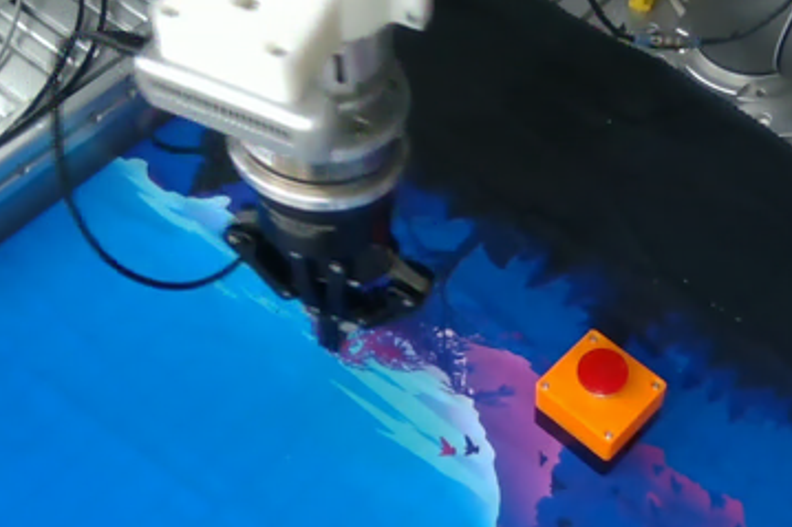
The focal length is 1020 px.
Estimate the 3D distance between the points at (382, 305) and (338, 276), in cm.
3.3
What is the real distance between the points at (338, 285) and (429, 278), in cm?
5.2
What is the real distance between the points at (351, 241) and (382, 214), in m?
0.022
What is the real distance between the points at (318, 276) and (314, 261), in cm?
1.4
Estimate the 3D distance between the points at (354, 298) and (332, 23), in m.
0.228
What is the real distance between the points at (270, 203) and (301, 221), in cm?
1.8
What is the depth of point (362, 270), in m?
0.577
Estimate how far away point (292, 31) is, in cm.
42.1
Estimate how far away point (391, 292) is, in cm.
58.7
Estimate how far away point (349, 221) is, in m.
0.523
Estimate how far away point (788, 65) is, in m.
0.921
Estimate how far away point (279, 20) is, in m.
0.417
